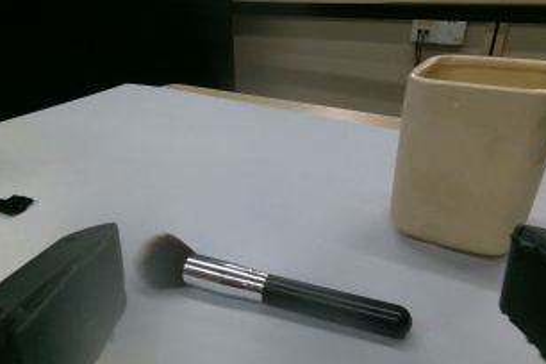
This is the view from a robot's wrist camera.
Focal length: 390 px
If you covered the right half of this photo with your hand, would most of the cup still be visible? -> No.
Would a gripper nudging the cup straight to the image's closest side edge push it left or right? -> Right.
